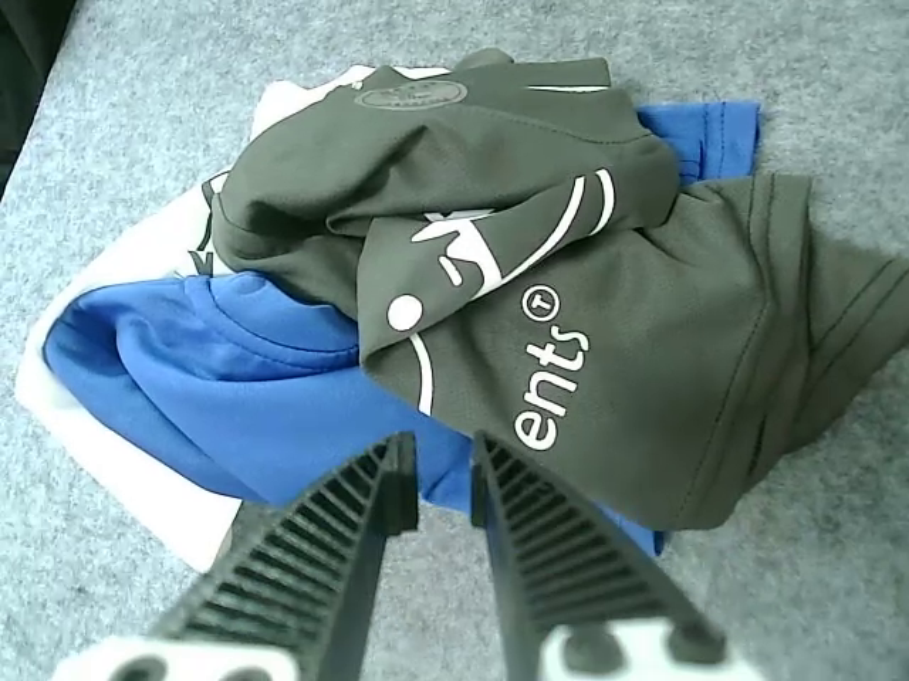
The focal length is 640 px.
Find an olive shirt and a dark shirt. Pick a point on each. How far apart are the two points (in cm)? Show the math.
Olive shirt: pixel (625, 353), depth ≈ 20.5 cm
Dark shirt: pixel (595, 311), depth ≈ 20.9 cm
Gap in the image plane ≈ 1.6 cm
Depth gap = 20.9 - 20.5 = 0.4 cm
Total distance = √(gap in the image plane² + depth gap²) = √(1.6² + 0.4²) = 1.6 cm
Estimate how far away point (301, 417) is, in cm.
20.3
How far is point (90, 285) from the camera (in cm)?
21.8
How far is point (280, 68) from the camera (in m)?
0.349
